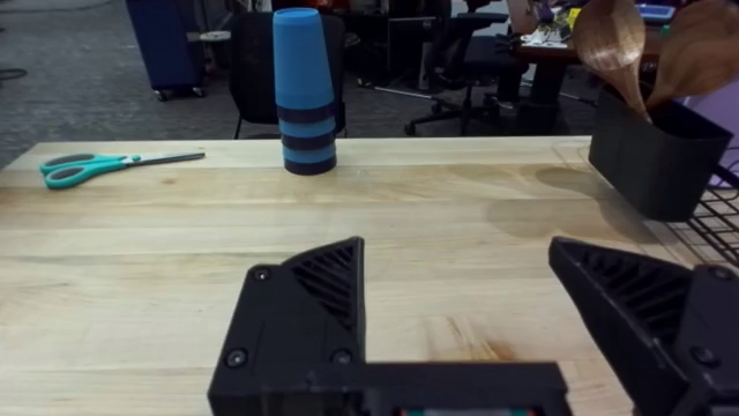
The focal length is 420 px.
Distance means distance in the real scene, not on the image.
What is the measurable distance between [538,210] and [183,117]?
2620 mm

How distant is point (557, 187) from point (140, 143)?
0.63 m

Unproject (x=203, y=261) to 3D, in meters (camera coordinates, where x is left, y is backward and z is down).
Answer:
(0.170, -0.441, 0.052)

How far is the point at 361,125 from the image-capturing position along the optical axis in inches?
101.68

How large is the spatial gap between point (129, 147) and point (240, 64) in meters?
0.87

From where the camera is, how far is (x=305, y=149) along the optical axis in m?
0.56

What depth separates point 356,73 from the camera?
3.34 meters

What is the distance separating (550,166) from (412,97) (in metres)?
2.47

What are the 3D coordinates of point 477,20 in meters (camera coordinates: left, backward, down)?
(-0.551, -2.083, -0.951)

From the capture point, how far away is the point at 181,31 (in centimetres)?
273.9

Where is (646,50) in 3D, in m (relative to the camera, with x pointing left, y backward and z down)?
(-0.931, -1.398, -0.539)

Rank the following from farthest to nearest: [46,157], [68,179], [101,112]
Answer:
[101,112] → [46,157] → [68,179]

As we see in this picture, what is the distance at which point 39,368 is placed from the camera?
34.1 centimetres

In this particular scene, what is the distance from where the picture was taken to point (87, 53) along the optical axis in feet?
12.45

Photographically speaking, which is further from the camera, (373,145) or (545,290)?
(373,145)

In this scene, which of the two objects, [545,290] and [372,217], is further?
[372,217]

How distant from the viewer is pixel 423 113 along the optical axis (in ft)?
8.90

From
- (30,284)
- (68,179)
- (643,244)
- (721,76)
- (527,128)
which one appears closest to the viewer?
(721,76)

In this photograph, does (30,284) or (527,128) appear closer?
(30,284)

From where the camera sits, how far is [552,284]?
41.1cm

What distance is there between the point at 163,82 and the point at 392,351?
3.10 meters

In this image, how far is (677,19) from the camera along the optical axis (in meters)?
0.34

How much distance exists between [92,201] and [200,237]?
17.6 cm
